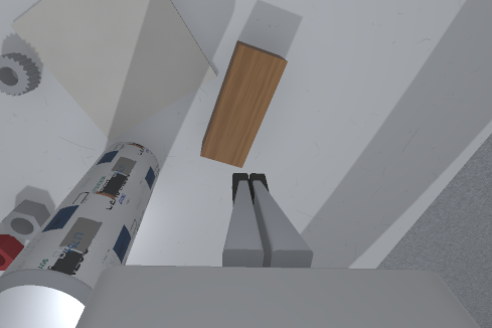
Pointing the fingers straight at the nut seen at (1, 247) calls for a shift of 23.3 cm left and 13.5 cm down.
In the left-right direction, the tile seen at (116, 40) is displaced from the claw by 9.3 cm left.
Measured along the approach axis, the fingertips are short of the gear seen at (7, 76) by 9.0 cm.
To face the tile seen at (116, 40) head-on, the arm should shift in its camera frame up.
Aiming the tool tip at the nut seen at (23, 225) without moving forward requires 21.0 cm left and 11.5 cm down.
